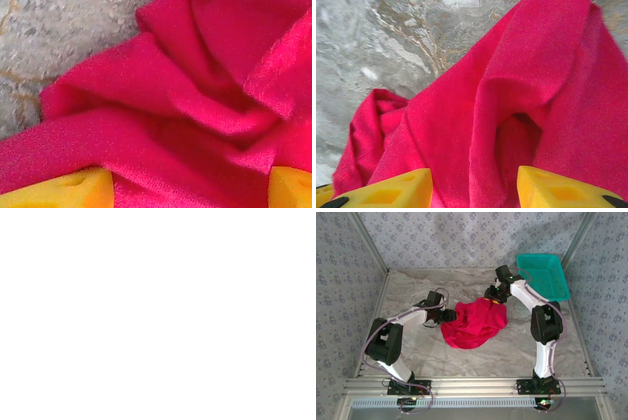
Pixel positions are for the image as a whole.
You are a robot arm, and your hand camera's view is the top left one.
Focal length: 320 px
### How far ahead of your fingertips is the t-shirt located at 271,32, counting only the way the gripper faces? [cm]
~1.1cm

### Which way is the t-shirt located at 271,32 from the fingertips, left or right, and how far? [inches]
0.8in to the right

